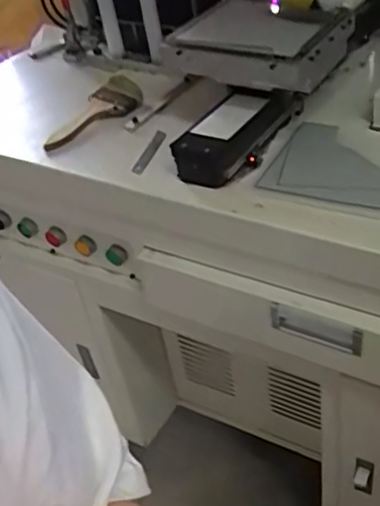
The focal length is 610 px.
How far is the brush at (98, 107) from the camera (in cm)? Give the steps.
Edges: (43, 149), (136, 83)
Actual size across the line of sight ≈ 15.5 cm
Apparent size = √((136 − 43)² + (149 − 83)²) = 114 px
Depth = focal length × actual size ÷ apparent size = 610 × 15.5 ÷ 114 = 82.9 cm
